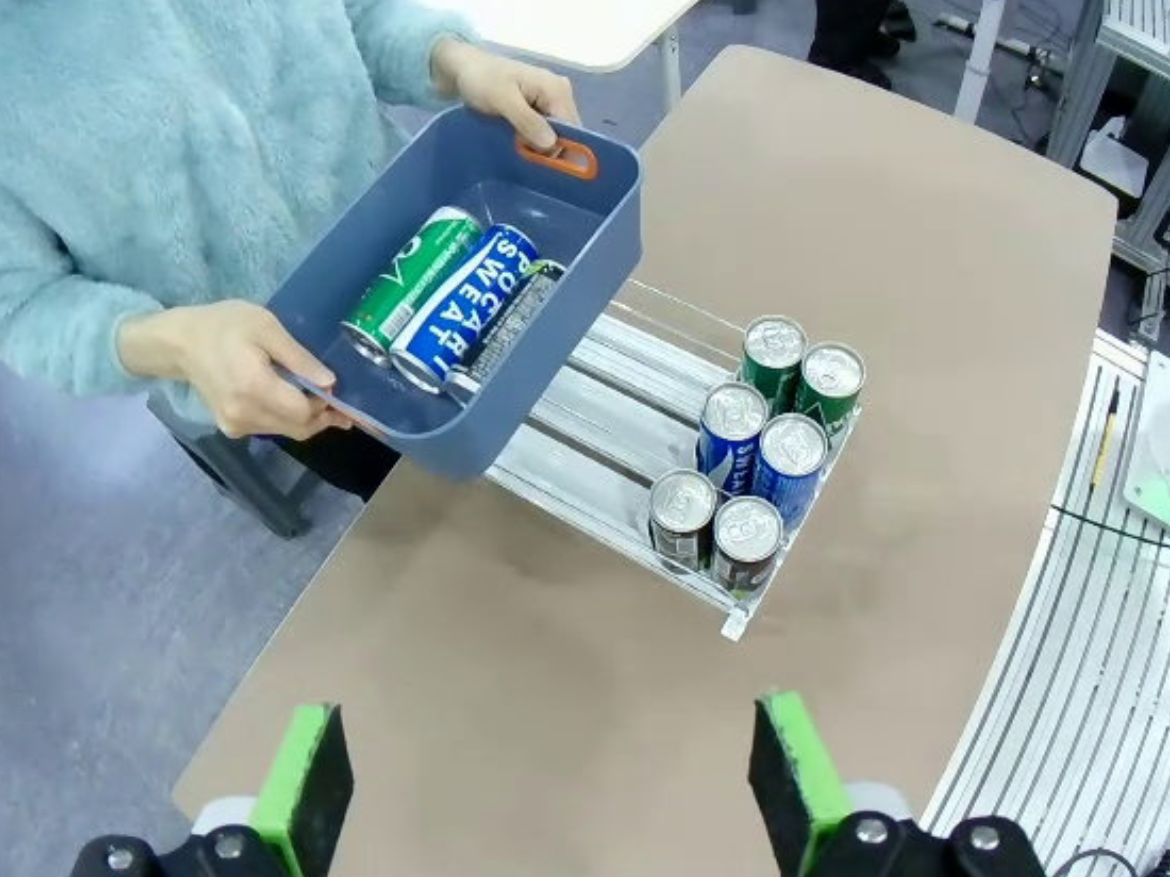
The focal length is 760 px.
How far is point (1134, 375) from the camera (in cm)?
81.3
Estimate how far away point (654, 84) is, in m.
2.249
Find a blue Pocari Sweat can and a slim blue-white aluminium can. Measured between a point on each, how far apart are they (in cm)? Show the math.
Blue Pocari Sweat can: at (475, 292), depth ≈ 58.3 cm
Slim blue-white aluminium can: at (734, 405), depth ≈ 57.6 cm
Offset in the image plane ≈ 21.9 cm
Depth offset = 58.3 - 57.6 = 0.7 cm
Distance = sqrt(offset in the image plane^2 + depth offset^2) = sqrt(21.9^2 + 0.7^2) = 21.9 cm
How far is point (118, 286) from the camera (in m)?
0.541
